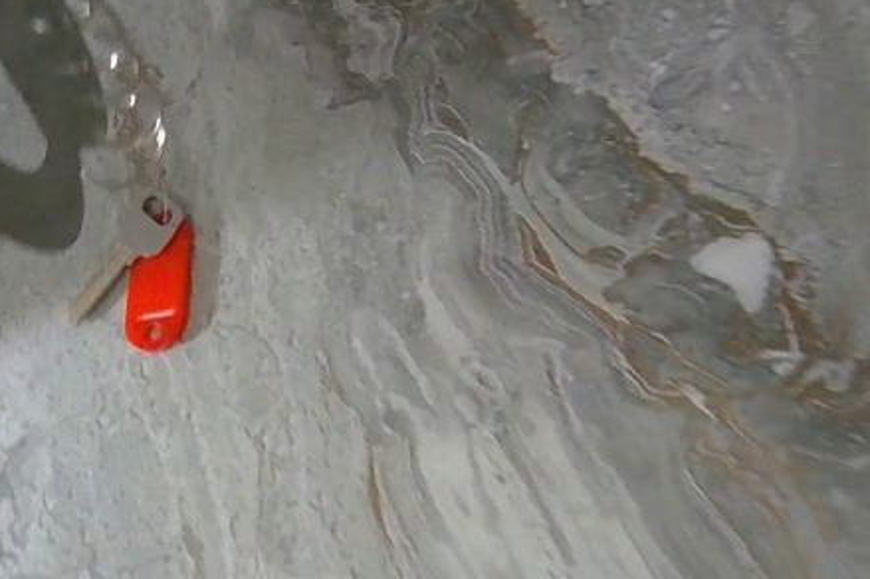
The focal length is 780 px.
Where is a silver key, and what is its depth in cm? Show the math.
Position in the image: (149, 221)
Edge pixels: (78, 322), (166, 197)
Span in the image = sqrt((166 - 78)^2 + (322 - 197)^2) = 153 px
Actual span ≈ 5.0 cm
Depth = focal length * actual span / span in the image = 780 * 5.0 / 153 = 25.5 cm
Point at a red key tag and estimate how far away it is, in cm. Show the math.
Position in the image: (159, 296)
Edge pixels: (154, 352), (167, 198)
Span in the image = sqrt((167 - 154)^2 + (352 - 198)^2) = 155 px
Actual span ≈ 5.2 cm
Depth = focal length * actual span / span in the image = 780 * 5.2 / 155 = 26.2 cm
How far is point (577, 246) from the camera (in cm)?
21.4
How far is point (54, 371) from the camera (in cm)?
25.4
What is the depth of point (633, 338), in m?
0.203
